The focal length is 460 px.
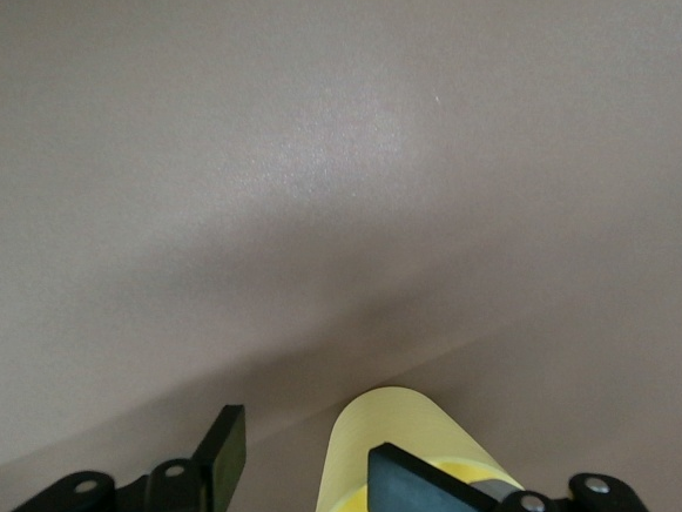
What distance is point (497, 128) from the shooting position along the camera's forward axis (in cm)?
20.4

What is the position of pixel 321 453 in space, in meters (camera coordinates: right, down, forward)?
(-0.009, 0.093, 0.214)

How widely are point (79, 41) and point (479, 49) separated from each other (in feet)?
0.563

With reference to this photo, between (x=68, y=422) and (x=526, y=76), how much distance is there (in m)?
0.259

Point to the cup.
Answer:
[403,423]

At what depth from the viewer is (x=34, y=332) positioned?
20.0cm

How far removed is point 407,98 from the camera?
7.89 inches

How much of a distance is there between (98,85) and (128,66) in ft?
0.050

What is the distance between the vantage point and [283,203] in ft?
0.661

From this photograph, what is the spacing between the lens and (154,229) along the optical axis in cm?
19.9

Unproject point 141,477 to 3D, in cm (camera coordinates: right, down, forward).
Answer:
(-8.6, 9.6, 19.5)

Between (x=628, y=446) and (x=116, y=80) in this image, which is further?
(x=628, y=446)

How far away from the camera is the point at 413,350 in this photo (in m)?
0.212

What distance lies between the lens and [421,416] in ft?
0.565

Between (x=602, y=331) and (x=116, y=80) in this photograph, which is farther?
(x=602, y=331)

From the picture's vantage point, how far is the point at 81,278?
199 millimetres

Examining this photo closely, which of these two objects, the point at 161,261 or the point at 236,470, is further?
the point at 161,261

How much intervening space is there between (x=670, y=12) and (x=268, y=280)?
21.8 cm
